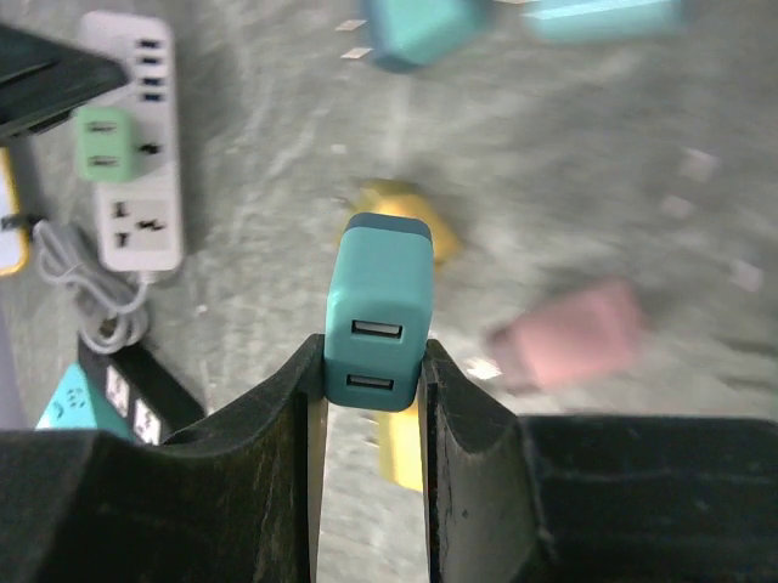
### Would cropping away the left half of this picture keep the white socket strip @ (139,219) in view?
no

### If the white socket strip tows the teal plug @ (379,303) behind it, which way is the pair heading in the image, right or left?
left

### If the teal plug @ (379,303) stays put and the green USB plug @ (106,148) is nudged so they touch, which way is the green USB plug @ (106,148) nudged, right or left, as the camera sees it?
right

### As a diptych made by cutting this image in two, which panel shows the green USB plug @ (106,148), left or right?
left

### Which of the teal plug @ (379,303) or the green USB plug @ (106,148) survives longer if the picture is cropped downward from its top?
the teal plug

